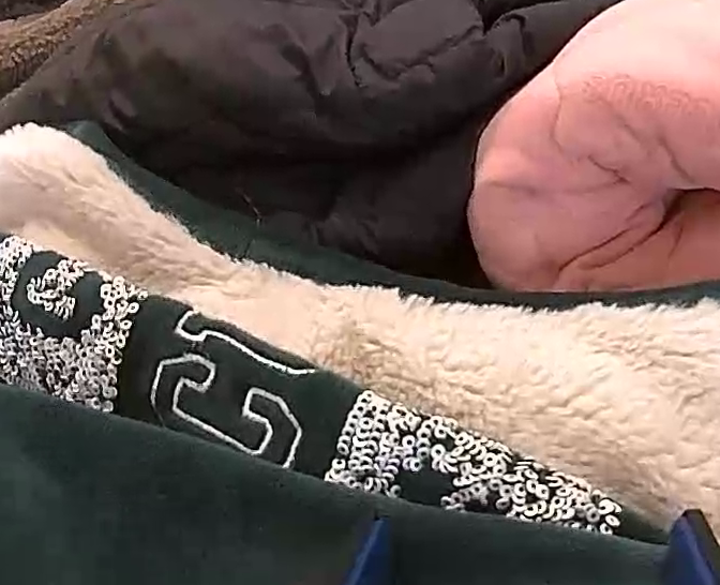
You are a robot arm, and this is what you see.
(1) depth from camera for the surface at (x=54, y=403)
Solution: 12.5 cm.
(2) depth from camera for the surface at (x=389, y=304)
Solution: 14.6 cm.
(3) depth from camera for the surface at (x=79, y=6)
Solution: 32.7 cm.
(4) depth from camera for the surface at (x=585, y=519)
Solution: 10.8 cm.
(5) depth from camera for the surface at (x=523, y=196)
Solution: 16.4 cm.
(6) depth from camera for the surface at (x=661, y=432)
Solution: 11.2 cm.
